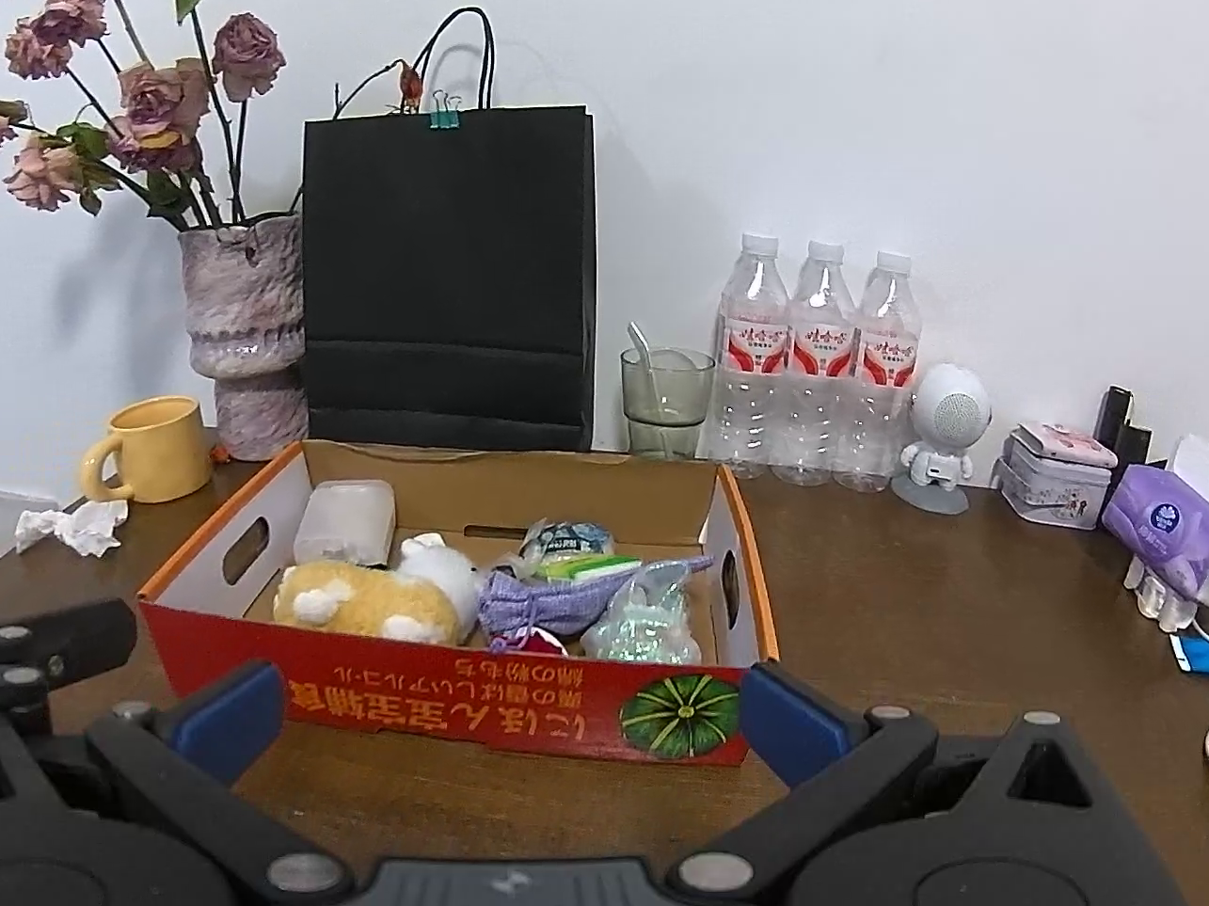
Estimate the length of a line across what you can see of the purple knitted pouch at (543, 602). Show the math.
Physical size ≈ 7.2 cm
Opposite edges: (478, 604), (609, 602)
Apparent size = sqrt((609 - 478)^2 + (604 - 602)^2) = 131 px
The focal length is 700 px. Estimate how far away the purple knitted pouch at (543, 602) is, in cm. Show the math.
Depth = focal length * physical size / apparent size = 700 * 7.2 / 131 = 38.5 cm
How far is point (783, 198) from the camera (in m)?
0.569
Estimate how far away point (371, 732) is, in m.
0.357
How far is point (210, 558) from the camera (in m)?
0.410
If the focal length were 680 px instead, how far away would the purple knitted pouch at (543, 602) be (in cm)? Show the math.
Depth = focal length * physical size / apparent size = 680 * 7.2 / 131 = 37.4 cm
